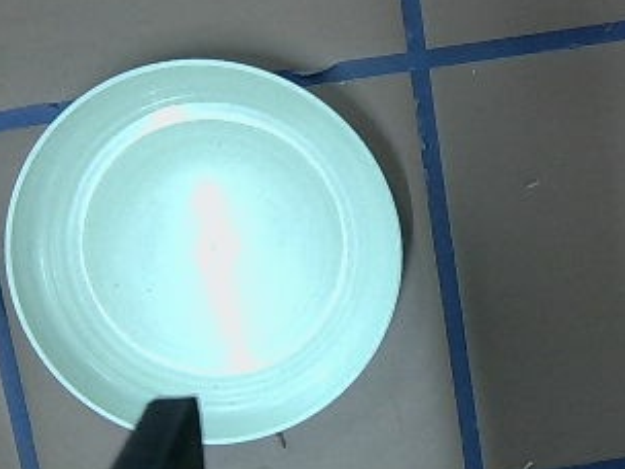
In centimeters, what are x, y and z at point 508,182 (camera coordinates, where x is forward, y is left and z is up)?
(49.7, -10.3, 2.7)

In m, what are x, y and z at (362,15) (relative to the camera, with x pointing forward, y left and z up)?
(0.487, -0.026, 0.112)

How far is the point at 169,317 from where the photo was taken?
20.58 inches

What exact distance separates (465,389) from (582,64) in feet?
0.61

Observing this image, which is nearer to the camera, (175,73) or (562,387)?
(175,73)

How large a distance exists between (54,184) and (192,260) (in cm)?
7.9

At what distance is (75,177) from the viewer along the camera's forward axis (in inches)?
19.90

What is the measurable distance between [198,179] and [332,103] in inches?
3.13

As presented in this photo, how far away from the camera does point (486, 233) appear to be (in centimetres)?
50.4

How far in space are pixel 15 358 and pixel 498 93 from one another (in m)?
0.29

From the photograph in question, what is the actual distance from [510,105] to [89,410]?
27.9 cm

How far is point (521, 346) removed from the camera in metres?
0.52

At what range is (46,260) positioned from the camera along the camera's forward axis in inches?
20.22

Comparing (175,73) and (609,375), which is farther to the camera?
(609,375)

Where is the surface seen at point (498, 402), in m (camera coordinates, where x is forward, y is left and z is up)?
(0.522, -0.101, -0.091)

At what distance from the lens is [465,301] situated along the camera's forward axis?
1.680 ft

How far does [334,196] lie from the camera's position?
499mm

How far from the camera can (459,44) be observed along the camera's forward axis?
0.48 meters

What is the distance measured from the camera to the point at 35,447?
0.55 meters

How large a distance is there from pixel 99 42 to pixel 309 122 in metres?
0.12
